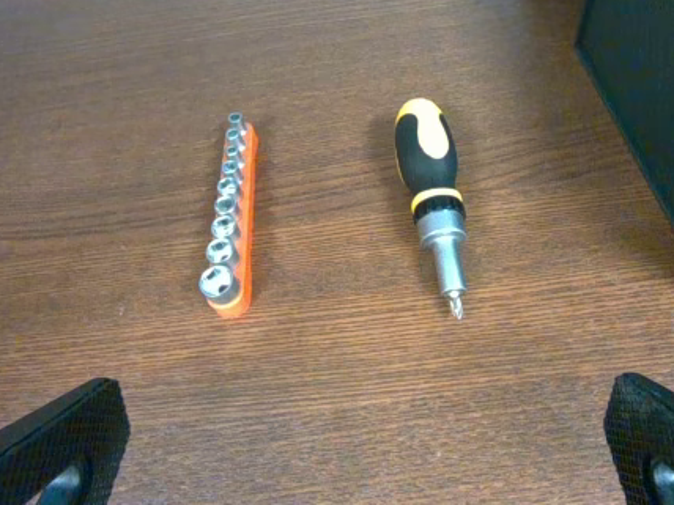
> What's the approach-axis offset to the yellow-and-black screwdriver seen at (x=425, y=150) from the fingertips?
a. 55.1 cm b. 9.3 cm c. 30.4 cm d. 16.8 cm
d. 16.8 cm
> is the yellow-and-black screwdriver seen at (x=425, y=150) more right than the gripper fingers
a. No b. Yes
b. Yes
